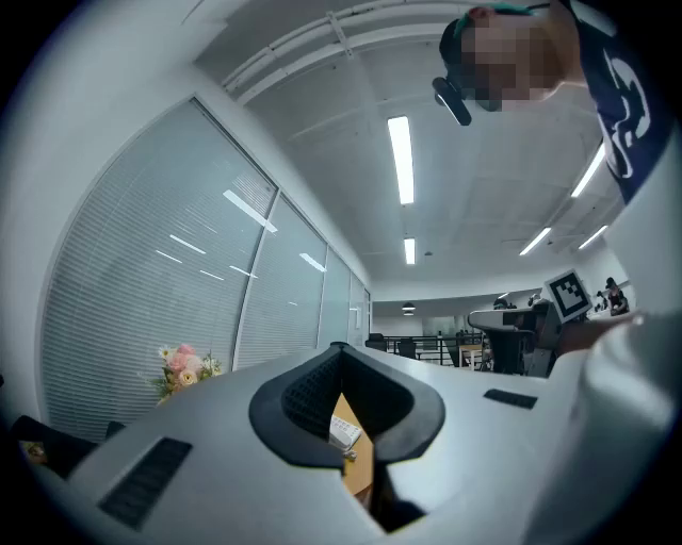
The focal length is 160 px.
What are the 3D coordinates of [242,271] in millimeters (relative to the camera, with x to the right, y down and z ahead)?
(-676, 10, 1030)

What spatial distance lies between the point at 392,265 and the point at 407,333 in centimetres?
279.5

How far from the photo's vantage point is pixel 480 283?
154.29 inches

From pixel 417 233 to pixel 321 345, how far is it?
3.32m

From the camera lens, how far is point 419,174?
2.33m

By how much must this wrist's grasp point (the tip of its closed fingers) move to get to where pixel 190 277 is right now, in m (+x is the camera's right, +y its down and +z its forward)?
(-0.819, -0.016, 0.583)

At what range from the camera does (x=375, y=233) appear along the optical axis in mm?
3739

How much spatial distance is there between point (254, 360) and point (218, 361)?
11.32 inches

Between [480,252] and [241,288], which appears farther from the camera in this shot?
[480,252]

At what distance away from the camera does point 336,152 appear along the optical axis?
6.783 feet

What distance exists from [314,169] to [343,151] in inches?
20.62

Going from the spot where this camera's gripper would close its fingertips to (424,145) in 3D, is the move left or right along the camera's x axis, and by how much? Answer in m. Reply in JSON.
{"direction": "right", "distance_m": 1.276}

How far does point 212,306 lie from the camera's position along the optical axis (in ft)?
2.64

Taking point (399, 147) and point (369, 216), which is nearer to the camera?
point (399, 147)

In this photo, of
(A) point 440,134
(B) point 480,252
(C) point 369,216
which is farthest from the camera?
(B) point 480,252

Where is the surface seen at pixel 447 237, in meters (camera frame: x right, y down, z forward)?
(2.821, -0.856, 3.714)

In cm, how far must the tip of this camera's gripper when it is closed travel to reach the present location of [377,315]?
608.3

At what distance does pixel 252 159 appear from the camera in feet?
3.46

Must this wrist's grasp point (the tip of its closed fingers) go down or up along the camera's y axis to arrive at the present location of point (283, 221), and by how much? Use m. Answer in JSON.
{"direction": "up", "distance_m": 0.521}

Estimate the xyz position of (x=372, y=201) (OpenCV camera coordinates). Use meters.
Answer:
(0.636, -1.320, 2.906)

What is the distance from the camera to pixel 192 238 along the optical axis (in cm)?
70.7

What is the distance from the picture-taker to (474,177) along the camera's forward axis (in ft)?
7.03

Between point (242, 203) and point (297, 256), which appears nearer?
point (242, 203)

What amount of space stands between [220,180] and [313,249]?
4.127 ft

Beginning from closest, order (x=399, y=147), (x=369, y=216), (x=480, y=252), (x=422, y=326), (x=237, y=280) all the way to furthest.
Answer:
(x=237, y=280) → (x=399, y=147) → (x=369, y=216) → (x=480, y=252) → (x=422, y=326)

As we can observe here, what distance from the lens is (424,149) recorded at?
76.75 inches

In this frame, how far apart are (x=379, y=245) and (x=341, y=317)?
2.37 meters
